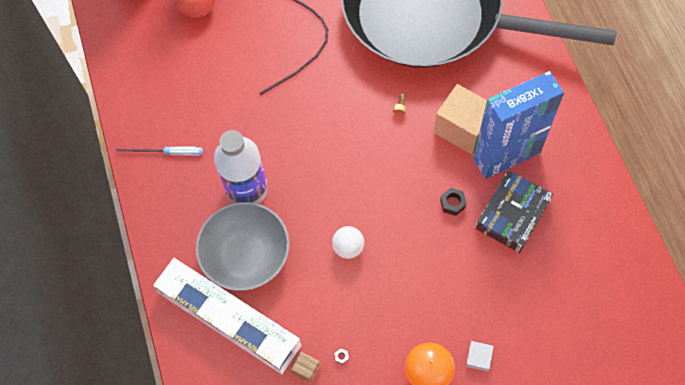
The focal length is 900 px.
<question>What's the distance between the screwdriver located at (171, 151) and the nut located at (455, 194)?
1) 0.7 metres
2) 0.4 metres</question>
<answer>2</answer>
<question>Find the distance between the point at (537, 127) and the camera.
1) 0.6 metres
2) 1.2 metres</question>
<answer>2</answer>
<question>Find the depth of the point at (129, 293).
1) 3.9 metres
2) 2.1 metres</question>
<answer>2</answer>
<question>Roughly how far is the point at (158, 188) from the box located at (460, 119) in the actual scene?
1) 0.2 metres
2) 0.4 metres
3) 0.3 metres</question>
<answer>2</answer>
<question>Tell me the distance from the camera to the point at (282, 211).
1) 0.8 metres
2) 1.2 metres</question>
<answer>2</answer>
